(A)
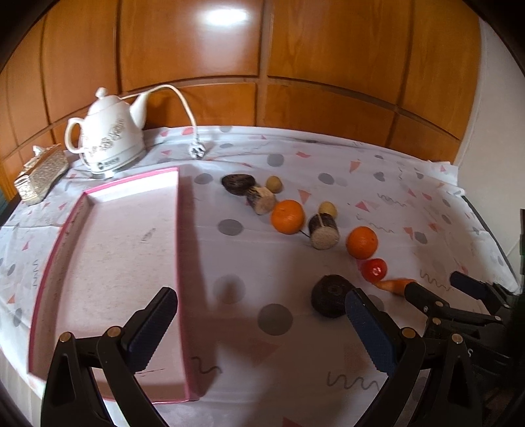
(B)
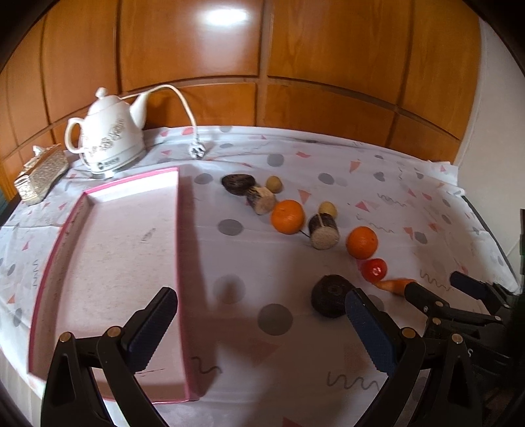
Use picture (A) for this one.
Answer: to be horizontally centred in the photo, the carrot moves left.
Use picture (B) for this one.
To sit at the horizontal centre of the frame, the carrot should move left.
